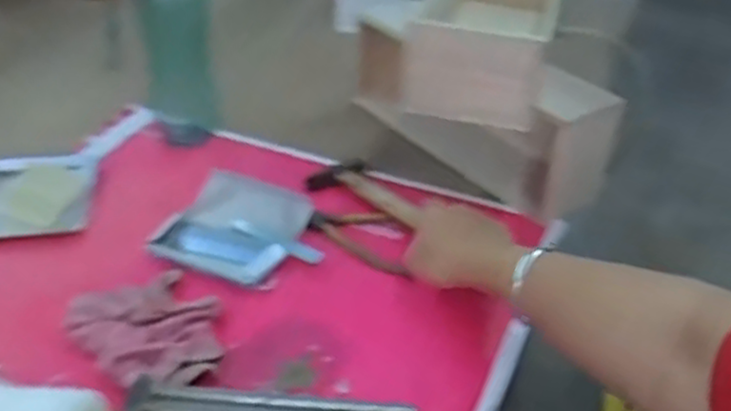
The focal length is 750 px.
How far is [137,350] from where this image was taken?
24.11 inches

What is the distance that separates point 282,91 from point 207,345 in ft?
1.577

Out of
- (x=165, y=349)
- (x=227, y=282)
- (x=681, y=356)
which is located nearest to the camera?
(x=681, y=356)

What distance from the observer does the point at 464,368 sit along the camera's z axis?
0.614 m

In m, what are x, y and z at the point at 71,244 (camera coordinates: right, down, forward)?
(-0.293, 0.039, 0.745)

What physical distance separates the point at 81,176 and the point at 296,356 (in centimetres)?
34.3

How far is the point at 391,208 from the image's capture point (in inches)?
30.50

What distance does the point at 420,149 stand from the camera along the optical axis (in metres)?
0.919

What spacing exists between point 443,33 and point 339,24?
0.589 meters

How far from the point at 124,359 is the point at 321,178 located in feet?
1.006

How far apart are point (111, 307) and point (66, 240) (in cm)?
14.2

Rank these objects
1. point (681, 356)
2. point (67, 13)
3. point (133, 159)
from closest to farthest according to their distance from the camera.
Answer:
point (681, 356) < point (133, 159) < point (67, 13)

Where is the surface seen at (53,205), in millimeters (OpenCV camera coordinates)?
(-327, 0, 784)

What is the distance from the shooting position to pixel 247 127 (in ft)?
3.136

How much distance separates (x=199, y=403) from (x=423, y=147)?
47.6 centimetres

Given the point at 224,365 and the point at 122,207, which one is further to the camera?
the point at 122,207

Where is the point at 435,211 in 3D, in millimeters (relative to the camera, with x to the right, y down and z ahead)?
(62, 6, 665)

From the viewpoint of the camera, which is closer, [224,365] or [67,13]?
[224,365]

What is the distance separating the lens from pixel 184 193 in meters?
0.827

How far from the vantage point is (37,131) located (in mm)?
910

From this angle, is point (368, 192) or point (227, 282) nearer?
point (227, 282)

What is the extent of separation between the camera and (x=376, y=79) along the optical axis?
1.009 metres

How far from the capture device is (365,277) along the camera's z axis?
708 mm
